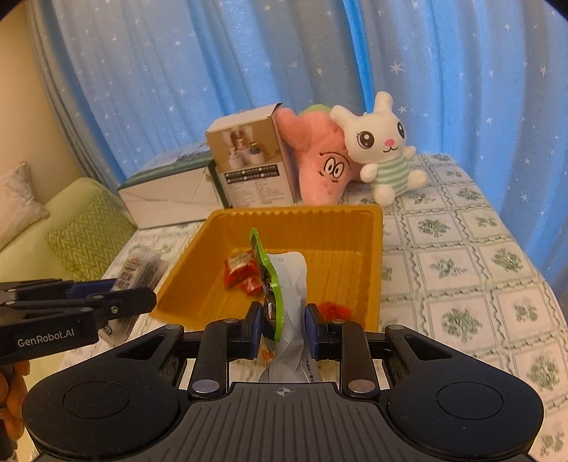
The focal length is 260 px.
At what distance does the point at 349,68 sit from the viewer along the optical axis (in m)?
0.48

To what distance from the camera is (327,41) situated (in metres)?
0.45

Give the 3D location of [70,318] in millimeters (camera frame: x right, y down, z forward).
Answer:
(-106, 36, 97)

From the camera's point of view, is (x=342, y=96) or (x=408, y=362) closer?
(x=408, y=362)

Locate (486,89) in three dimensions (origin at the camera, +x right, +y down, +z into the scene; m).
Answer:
(0.493, -0.380, 0.416)

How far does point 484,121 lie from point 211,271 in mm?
723

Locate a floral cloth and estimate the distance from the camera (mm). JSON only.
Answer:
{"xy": [462, 267], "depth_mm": 306}

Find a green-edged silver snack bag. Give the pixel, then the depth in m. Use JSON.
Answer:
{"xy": [284, 284], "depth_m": 0.135}

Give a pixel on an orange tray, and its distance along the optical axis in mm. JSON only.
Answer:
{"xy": [298, 220], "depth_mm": 384}

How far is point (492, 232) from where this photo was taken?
0.33 metres

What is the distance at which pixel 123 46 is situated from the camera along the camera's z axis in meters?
0.65

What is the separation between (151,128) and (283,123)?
757 millimetres

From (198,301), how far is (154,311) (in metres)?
0.08

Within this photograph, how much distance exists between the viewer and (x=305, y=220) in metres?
0.38

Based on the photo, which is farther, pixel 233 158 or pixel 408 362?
pixel 233 158

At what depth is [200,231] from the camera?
40.4cm

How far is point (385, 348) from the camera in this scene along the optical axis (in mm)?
84

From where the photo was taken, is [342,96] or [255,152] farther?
[342,96]

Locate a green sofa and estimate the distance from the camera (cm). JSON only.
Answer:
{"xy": [65, 208], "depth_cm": 98.5}

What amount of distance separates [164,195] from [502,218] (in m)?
0.95

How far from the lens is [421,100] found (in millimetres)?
482
